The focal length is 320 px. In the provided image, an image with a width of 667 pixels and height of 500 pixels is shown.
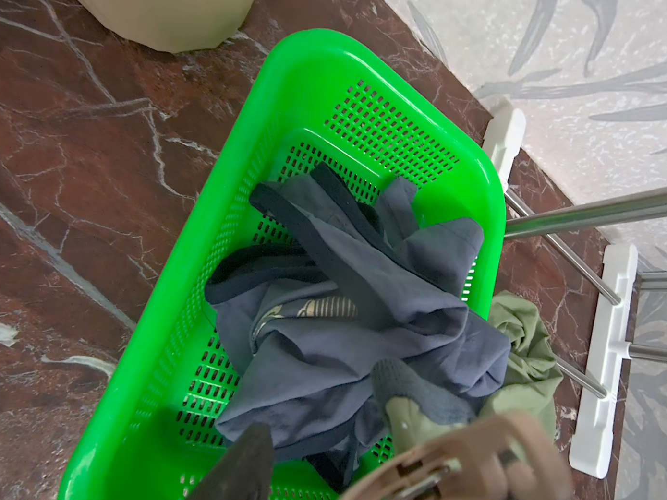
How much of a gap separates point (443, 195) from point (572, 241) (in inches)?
14.07

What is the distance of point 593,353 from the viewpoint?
521 millimetres

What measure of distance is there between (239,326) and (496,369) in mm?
208

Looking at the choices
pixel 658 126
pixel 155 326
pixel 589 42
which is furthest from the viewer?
pixel 658 126

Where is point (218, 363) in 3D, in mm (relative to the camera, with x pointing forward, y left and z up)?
(295, 99, -94)

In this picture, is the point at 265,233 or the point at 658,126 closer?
the point at 265,233

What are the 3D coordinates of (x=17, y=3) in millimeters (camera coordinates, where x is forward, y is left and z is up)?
(266, 228, 169)

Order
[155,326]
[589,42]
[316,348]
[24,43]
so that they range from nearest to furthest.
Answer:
[155,326]
[316,348]
[24,43]
[589,42]

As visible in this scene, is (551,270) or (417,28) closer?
(417,28)

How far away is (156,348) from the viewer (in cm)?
19.6

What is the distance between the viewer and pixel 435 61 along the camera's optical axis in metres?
0.438

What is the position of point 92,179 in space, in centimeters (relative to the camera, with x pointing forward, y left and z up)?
(27.4, 18.4, 5.1)

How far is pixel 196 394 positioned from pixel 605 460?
1.964 ft

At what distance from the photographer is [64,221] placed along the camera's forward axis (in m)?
0.264

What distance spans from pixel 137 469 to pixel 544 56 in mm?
580

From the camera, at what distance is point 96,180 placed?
0.275 m

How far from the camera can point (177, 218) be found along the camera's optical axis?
0.966 ft

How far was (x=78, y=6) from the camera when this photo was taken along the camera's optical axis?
281 millimetres

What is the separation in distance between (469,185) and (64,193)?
0.356 m

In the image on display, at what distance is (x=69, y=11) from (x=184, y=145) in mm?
117

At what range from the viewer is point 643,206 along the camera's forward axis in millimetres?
237

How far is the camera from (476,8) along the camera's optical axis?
1.289 ft

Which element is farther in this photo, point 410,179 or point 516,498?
point 410,179
